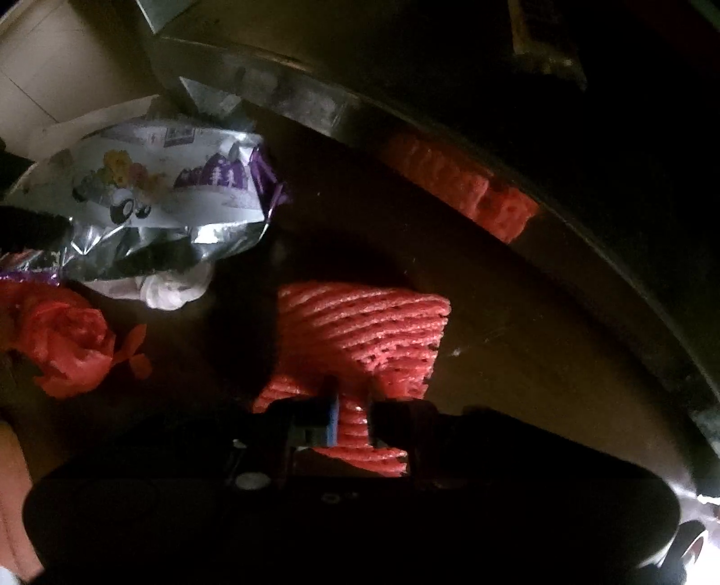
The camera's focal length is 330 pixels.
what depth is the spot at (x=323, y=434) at Looks like 9.3 cm.
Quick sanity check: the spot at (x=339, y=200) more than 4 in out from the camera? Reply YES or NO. YES
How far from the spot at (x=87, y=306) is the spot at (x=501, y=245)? Just about 24.2 cm.
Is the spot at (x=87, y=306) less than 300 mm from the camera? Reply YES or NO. YES
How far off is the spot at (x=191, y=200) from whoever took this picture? The spot at (x=191, y=200) sits about 13.6 cm away.
